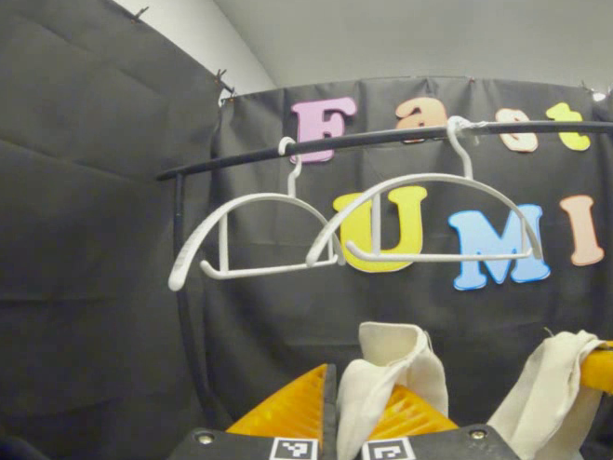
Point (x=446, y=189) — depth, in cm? Looks like 96 centimetres.
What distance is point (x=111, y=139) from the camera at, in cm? 78 centimetres.
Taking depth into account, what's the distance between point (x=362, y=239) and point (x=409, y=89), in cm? About 79 centimetres.
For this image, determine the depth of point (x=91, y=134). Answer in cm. 70 centimetres from the camera.
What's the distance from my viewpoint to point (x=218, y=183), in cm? That's 117 centimetres.
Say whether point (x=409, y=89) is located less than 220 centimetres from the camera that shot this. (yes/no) yes
